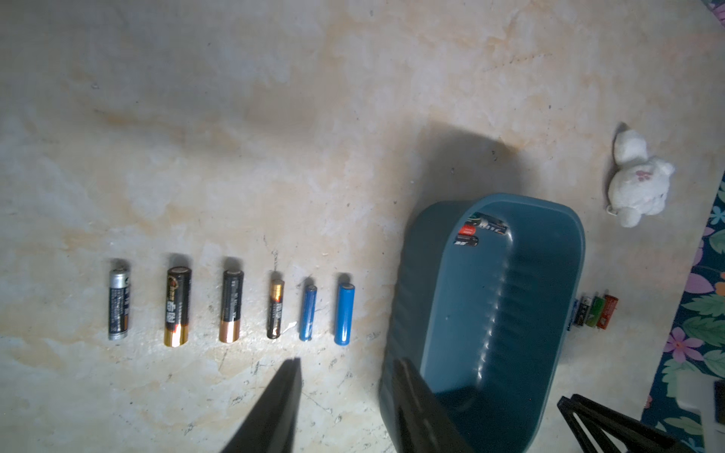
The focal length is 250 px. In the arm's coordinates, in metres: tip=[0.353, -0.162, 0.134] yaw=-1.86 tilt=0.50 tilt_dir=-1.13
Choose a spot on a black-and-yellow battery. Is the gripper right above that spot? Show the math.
Black-and-yellow battery: at (278, 285)
Going straight down, the gripper lands at: (298, 272)
Gap right in the picture ≈ -0.017 m
Gap up in the picture ≈ -0.005 m
Picture right, in the arm's axes = (cos(yaw), sin(yaw)) = (cos(-1.86), sin(-1.86)) = (-0.285, -0.958)
Picture up, in the arm's axes = (-sin(yaw), cos(yaw)) = (0.958, -0.285)
Move = gap right · picture right + gap up · picture up = -0.017 · (-0.285, -0.958) + (-0.005) · (0.958, -0.285) = (0.000, 0.018) m
Goal = tip + move = (0.353, -0.162) + (0.000, 0.018) = (0.353, -0.144) m
Length of the move = √(0.000² + 0.018²) = 0.018 m
Lined up (within 0.02 m)? 0.018 < 0.02, so yes
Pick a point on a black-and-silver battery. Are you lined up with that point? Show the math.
Black-and-silver battery: at (119, 285)
Going straight down, the gripper lands at: (298, 272)
Gap right in the picture ≈ -0.111 m
Gap up in the picture ≈ 0.008 m (measured in the arm's xy plane; from this camera angle, the point appears below the landing spot)
Picture right, in the arm's axes = (cos(yaw), sin(yaw)) = (cos(-1.86), sin(-1.86)) = (-0.285, -0.958)
Picture up, in the arm's axes = (-sin(yaw), cos(yaw)) = (0.958, -0.285)
Move = gap right · picture right + gap up · picture up = -0.111 · (-0.285, -0.958) + 0.008 · (0.958, -0.285) = (0.039, 0.104) m
Goal = tip + move = (0.353, -0.162) + (0.039, 0.104) = (0.392, -0.058) m
Length of the move = √(0.039² + 0.104²) = 0.111 m
Lined up (within 0.02 m)? 0.111 ≥ 0.02, so no
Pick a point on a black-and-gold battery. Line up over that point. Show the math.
Black-and-gold battery: at (179, 274)
Going straight down, the gripper lands at: (298, 272)
Gap right in the picture ≈ -0.077 m
Gap up in the picture ≈ 0.011 m
Picture right, in the arm's axes = (cos(yaw), sin(yaw)) = (cos(-1.86), sin(-1.86)) = (-0.285, -0.958)
Picture up, in the arm's axes = (-sin(yaw), cos(yaw)) = (0.958, -0.285)
Move = gap right · picture right + gap up · picture up = -0.077 · (-0.285, -0.958) + 0.011 · (0.958, -0.285) = (0.032, 0.071) m
Goal = tip + move = (0.353, -0.162) + (0.032, 0.071) = (0.385, -0.091) m
Length of the move = √(0.032² + 0.071²) = 0.078 m
Lined up already (within 0.02 m)? 0.078 ≥ 0.02, so no
